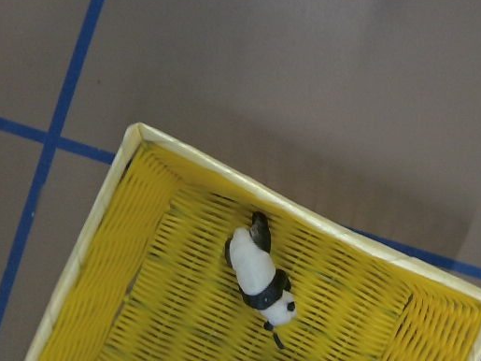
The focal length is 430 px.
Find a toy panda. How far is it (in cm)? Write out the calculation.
Location: (264, 285)
Edge pixels: (240, 290), (285, 274)
Size in the image = sqrt((285 - 240)**2 + (290 - 274)**2) = 48 px
Real size ~ 3.8 cm
Distance from the camera = focal length * real size / size in the image = 430 * 3.8 / 48 = 34.0 cm
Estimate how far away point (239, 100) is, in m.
0.353
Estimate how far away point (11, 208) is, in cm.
34.8
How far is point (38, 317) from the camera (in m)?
0.356
